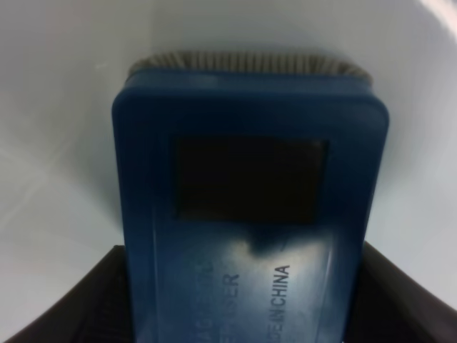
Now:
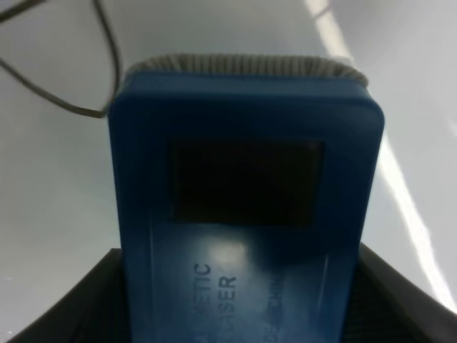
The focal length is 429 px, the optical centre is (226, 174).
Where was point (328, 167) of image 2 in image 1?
moved
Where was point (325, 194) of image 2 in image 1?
moved
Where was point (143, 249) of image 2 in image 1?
moved
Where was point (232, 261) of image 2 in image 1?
moved
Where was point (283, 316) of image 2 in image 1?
moved
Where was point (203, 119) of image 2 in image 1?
moved
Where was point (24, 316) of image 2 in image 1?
out of view
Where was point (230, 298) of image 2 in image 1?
moved
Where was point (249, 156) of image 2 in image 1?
moved
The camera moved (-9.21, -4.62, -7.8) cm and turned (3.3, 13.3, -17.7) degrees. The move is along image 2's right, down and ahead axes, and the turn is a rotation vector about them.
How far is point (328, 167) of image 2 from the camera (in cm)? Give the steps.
Same point in image 1: it moved, so can't triangulate
Estimated depth ~ 8.8 cm
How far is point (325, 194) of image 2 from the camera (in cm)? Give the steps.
Same point in image 1: it moved, so can't triangulate
Estimated depth ~ 9.0 cm
